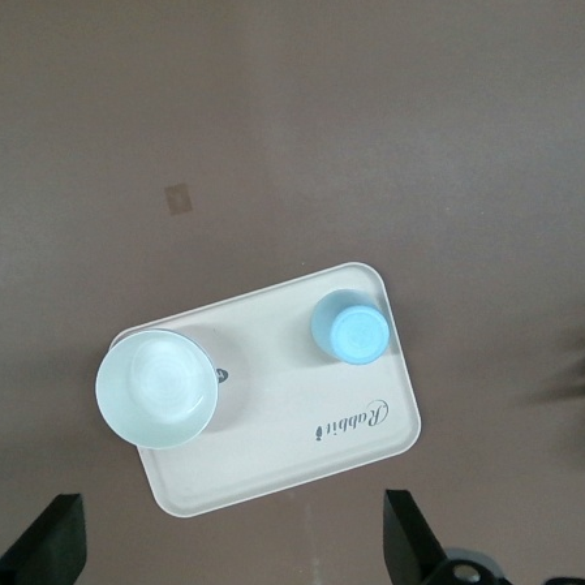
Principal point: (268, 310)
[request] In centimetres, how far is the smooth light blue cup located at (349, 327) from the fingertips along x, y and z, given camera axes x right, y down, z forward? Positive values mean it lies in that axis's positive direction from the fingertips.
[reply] (8.5, -4.7, 29.8)
